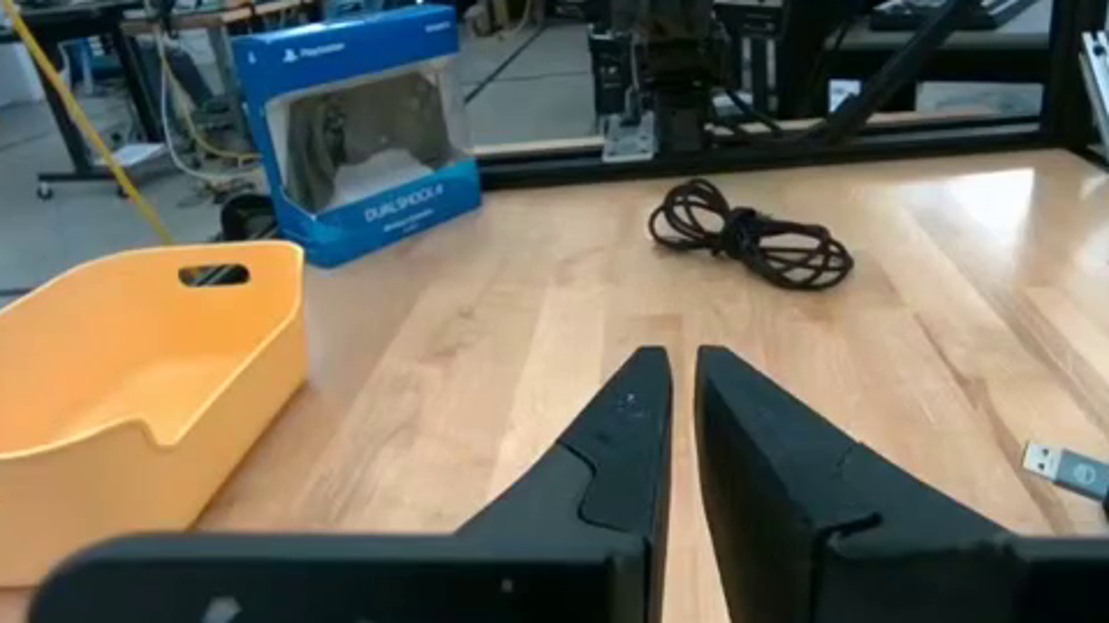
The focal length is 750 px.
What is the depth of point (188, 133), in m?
4.176
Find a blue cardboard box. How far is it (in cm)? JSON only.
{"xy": [360, 133], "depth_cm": 62.6}
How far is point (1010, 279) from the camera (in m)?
0.483
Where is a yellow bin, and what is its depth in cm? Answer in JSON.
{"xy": [45, 420], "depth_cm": 39.9}
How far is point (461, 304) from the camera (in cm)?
53.0
